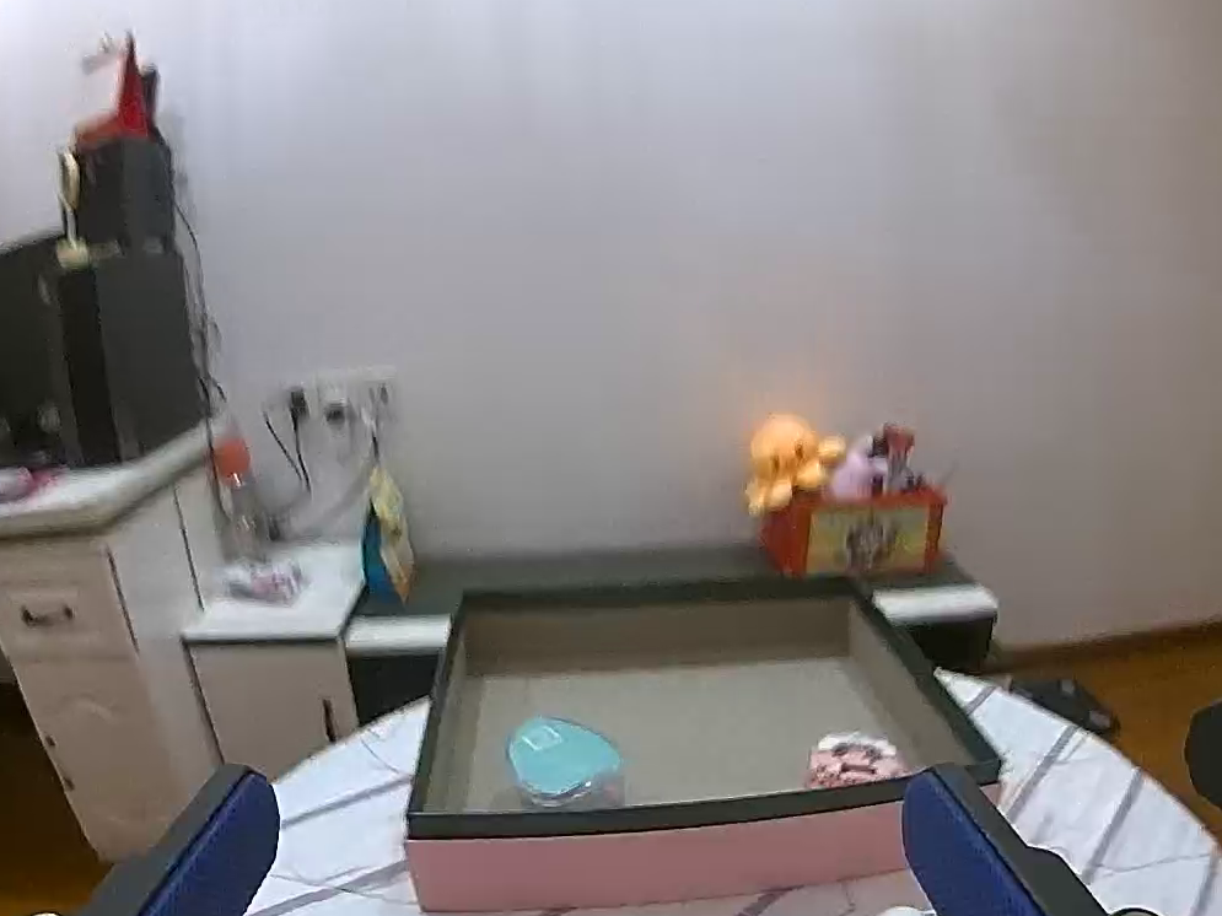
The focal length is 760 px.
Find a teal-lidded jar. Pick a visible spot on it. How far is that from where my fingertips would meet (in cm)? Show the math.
Where the fingertips would meet: at (582, 749), depth: about 13.1 cm
Teal-lidded jar: at (561, 760), depth: about 35.5 cm
Forward = object depth - fingertip depth = 35.5 - 13.1 = 22.4 cm
Right of the fingertips: about -1.0 cm
Down from the fingertips: about 6.5 cm
Straight-line distance = sqrt(forward^2 + right^2 + down^2) = sqrt(22.4^2 + (-1.0)^2 + 6.5^2) = 23.3 cm
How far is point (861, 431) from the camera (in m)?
1.470
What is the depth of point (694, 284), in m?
1.354
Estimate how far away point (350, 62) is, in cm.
116.7
